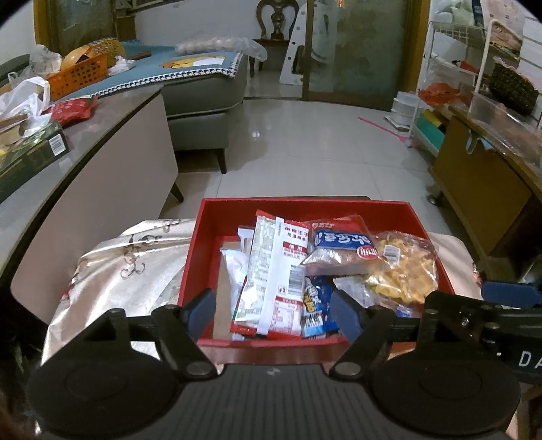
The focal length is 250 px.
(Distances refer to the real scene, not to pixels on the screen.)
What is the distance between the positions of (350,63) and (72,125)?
1692 mm

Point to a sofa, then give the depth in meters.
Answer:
[203, 91], 0.644 meters

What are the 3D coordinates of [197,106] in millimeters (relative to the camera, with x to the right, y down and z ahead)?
(-232, -395, 681)

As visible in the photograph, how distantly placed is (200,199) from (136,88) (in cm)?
44.2

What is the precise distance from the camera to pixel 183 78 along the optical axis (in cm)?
60.2

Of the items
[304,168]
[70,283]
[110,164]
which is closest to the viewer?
[70,283]

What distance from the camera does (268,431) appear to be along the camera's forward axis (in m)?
0.039

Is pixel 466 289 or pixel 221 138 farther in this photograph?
pixel 221 138

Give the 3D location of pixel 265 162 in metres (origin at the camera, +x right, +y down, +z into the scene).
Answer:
(-0.031, -0.294, 0.993)

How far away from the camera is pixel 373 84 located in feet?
4.798

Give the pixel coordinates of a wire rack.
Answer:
(454, 68)

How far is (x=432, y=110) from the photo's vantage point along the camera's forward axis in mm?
917

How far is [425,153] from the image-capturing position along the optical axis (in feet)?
3.772

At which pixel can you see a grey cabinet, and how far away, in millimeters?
[112, 159], 377 millimeters

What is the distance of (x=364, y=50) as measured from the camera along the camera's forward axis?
1.298 m

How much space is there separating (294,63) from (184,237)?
204.1cm

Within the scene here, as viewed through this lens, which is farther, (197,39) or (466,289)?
(197,39)

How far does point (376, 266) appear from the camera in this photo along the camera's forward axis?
221 mm

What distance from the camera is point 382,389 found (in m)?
0.047

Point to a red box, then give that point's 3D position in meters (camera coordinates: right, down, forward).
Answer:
[298,208], at (0.032, -0.033, 0.318)

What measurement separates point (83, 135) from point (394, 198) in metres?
0.965

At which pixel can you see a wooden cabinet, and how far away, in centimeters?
(481, 176), 51.6 centimeters
